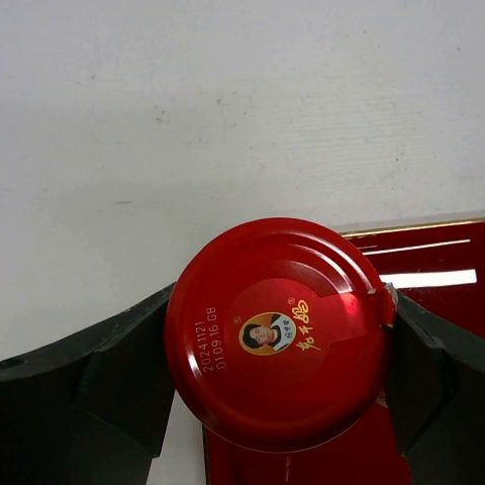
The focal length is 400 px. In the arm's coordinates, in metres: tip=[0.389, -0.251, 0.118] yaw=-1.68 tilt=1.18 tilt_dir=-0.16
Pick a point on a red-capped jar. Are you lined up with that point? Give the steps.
Red-capped jar: at (281, 310)
Where the gripper would land, going straight down: (280, 292)
Gap right in the picture: about -0.002 m
Gap up in the picture: about -0.012 m
Picture right, in the arm's axes = (cos(yaw), sin(yaw)) = (cos(-1.68), sin(-1.68)) = (-0.109, -0.994)
Picture up, in the arm's axes = (-sin(yaw), cos(yaw)) = (0.994, -0.109)
Move = gap right * picture right + gap up * picture up = -0.002 * (-0.109, -0.994) + (-0.012) * (0.994, -0.109) = (-0.012, 0.003) m
Goal = tip + move = (0.389, -0.251) + (-0.012, 0.003) = (0.377, -0.248) m
Distance to move = sqrt((-0.012)^2 + 0.003^2) = 0.012 m
Lined up (within 0.02 m)? 0.012 < 0.02, so yes
